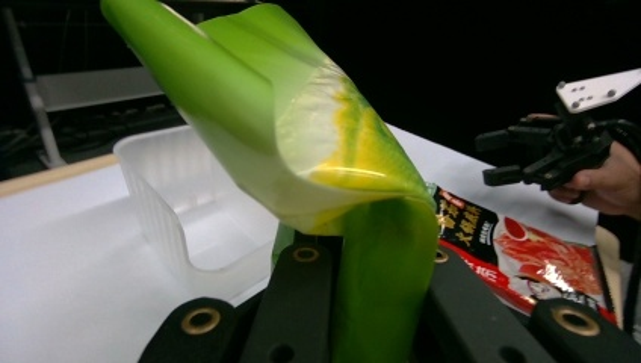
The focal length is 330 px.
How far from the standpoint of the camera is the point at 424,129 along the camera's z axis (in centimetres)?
144.0

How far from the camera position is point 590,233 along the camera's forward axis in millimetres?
434

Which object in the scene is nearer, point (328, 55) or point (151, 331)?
point (151, 331)

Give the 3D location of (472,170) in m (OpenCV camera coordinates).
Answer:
(0.249, -0.019, 0.537)

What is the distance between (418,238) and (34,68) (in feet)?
5.730

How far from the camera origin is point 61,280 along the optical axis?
261 mm

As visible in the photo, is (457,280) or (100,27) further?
(100,27)

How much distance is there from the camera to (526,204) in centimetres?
46.9

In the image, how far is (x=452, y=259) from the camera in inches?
3.01

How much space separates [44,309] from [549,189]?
48.9 centimetres

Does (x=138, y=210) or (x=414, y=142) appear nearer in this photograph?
(x=138, y=210)

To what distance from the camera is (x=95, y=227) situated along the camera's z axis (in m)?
0.311

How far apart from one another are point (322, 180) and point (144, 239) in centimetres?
30.2

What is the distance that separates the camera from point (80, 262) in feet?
0.910

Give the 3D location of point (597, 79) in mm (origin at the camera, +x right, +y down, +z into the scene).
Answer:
(299, -111, 352)

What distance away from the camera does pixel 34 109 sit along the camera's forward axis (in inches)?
50.58

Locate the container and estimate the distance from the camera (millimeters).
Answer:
(188,204), 350 millimeters

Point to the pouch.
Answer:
(318, 152)

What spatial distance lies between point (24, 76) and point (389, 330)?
166.5cm
